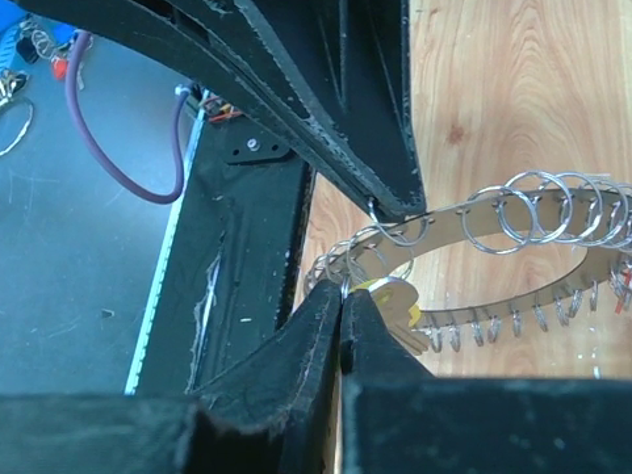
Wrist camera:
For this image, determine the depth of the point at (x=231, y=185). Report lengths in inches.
Roughly 19.7 inches.
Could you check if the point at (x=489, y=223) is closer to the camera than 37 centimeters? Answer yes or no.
yes
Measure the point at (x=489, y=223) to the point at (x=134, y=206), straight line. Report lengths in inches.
It comes to 17.5 inches.
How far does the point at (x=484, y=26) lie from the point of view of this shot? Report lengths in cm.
I'd estimate 45.0 centimeters.
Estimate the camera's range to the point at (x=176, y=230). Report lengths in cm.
It's roughly 50.9 centimeters from the lens.
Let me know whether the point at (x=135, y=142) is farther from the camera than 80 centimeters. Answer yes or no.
no
